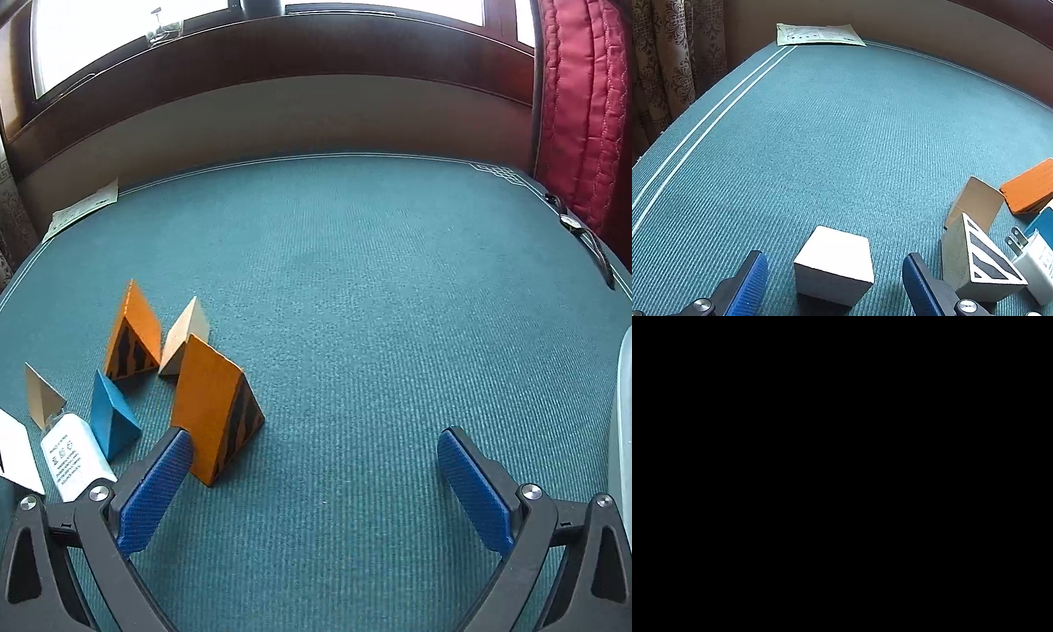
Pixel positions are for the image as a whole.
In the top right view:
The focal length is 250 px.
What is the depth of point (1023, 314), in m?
0.111
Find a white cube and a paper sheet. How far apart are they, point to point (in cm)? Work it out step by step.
White cube: at (833, 272), depth ~ 9.4 cm
Paper sheet: at (819, 35), depth ~ 36.5 cm
Gap in the image plane ~ 29.3 cm
Depth gap = 36.5 - 9.4 = 27.1 cm
Straight-line distance = sqrt(gap in the image plane**2 + depth gap**2) = sqrt(29.3**2 + 27.1**2) = 39.9 cm
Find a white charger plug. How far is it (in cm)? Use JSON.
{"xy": [1040, 272], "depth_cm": 11.0}
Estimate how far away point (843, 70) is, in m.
0.289
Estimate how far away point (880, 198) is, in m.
0.162
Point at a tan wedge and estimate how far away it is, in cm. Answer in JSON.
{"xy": [975, 203], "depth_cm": 14.4}
